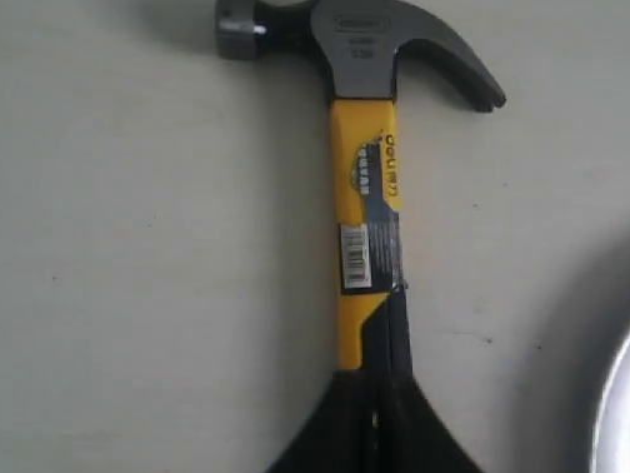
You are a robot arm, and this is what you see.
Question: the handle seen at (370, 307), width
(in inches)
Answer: The handle seen at (370, 307): about 0.9 in.

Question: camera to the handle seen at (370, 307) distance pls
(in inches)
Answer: About 8.7 in from the camera.

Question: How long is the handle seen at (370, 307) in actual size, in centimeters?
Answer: My estimate is 9.7 cm.

